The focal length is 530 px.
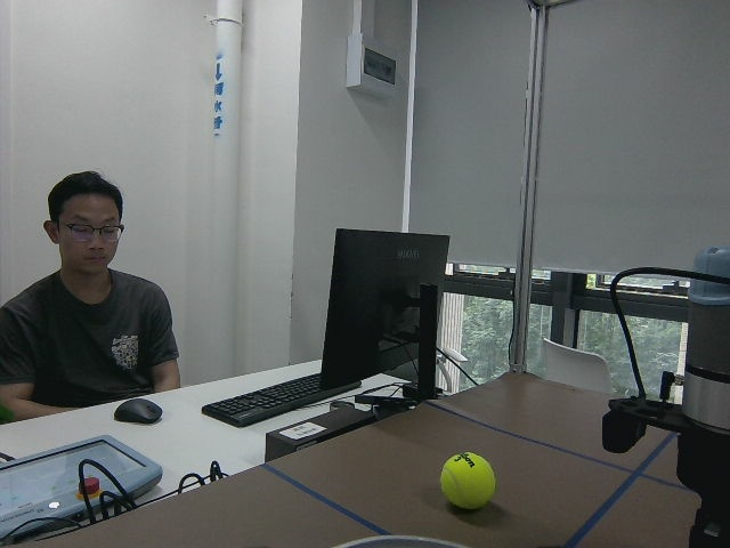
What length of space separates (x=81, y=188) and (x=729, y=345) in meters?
1.428

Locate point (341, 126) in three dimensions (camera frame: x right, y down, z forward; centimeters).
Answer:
(-11.3, -71.9, 253.6)

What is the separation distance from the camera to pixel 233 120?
2469 mm

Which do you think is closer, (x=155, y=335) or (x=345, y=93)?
(x=155, y=335)

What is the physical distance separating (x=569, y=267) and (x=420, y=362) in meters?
1.447

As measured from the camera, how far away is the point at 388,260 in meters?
1.141

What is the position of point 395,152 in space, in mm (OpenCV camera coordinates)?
(161, -663, 2836)

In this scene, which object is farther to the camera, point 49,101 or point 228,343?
point 228,343

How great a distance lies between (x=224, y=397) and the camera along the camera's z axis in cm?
134.8

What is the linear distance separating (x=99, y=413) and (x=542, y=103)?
125.8cm

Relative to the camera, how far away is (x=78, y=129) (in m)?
2.293

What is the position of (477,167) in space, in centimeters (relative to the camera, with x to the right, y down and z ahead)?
(55.3, -53.7, 261.2)

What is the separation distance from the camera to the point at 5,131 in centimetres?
209.7

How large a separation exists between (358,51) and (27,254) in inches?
67.08

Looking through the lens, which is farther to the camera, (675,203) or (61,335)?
(675,203)

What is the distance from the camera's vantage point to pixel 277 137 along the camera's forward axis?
7.915ft

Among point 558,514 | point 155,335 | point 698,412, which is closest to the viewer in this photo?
point 698,412

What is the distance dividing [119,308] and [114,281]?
0.280 ft

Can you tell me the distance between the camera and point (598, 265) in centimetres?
229.9

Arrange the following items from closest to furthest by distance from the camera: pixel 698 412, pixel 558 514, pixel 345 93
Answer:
pixel 698 412
pixel 558 514
pixel 345 93

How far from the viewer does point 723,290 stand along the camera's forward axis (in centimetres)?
42.2

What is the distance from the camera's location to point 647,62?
2136 mm

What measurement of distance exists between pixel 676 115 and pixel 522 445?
1.794 meters
